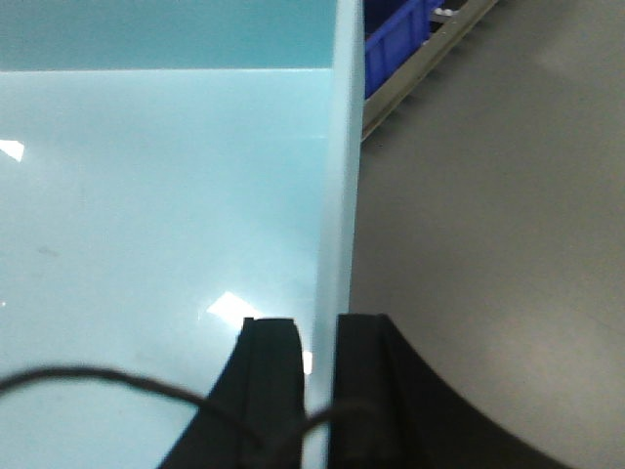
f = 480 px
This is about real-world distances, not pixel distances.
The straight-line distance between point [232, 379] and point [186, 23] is 0.170 m.
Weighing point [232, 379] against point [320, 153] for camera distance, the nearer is point [232, 379].
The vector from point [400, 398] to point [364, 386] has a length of 0.006 m.
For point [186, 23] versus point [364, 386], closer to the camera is point [364, 386].
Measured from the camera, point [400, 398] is 0.082 m away.
